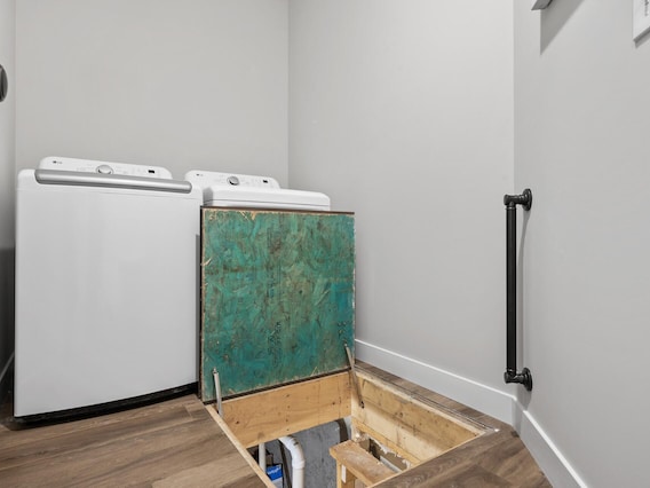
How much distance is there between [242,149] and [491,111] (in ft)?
5.34

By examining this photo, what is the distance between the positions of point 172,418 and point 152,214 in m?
0.78

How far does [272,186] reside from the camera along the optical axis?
7.59ft

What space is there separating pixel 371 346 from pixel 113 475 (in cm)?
127

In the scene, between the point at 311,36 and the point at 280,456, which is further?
the point at 280,456

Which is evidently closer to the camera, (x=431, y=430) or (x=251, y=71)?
(x=431, y=430)

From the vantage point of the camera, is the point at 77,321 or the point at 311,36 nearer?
the point at 77,321

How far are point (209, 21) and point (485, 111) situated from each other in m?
1.89

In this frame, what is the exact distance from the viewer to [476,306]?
1462 millimetres

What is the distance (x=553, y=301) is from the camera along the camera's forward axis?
3.38 ft

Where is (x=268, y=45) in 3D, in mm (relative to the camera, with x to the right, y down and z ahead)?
(-403, -1406, 2644)

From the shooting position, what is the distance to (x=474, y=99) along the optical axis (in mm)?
1468

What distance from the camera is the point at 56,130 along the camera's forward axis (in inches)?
75.5

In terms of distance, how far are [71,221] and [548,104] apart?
1.58m

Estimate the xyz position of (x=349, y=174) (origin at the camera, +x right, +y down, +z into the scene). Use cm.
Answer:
(14, -39, 214)

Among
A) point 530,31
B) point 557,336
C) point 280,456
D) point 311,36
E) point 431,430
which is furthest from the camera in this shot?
point 280,456

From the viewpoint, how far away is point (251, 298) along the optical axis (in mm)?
1614

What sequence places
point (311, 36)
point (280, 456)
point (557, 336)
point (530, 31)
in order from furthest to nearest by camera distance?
1. point (280, 456)
2. point (311, 36)
3. point (530, 31)
4. point (557, 336)

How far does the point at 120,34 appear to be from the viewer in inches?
82.0

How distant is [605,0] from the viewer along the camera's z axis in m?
0.79

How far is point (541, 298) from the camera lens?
3.61 feet

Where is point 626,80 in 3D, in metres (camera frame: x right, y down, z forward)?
(0.56, -0.30, 0.72)

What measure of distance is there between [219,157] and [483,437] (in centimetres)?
207
